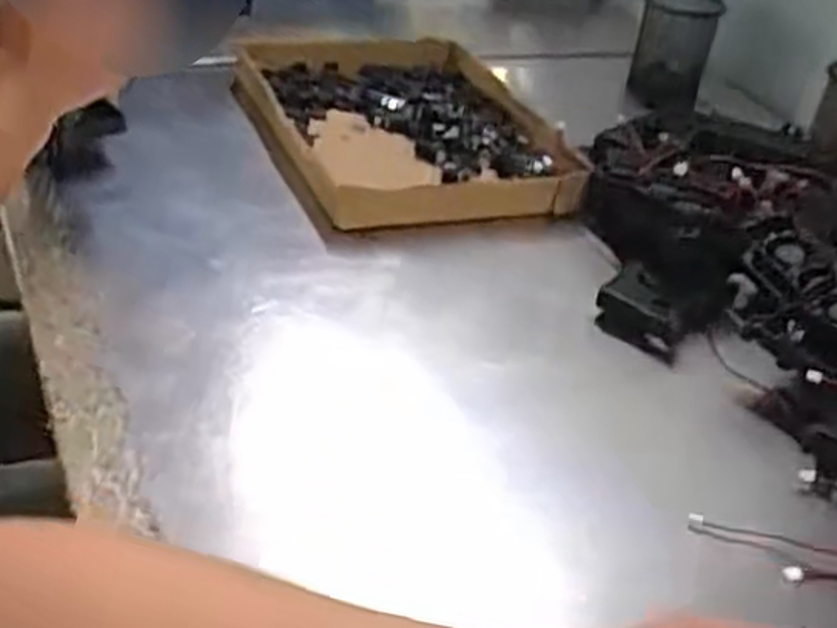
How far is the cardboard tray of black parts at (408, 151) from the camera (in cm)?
91.5
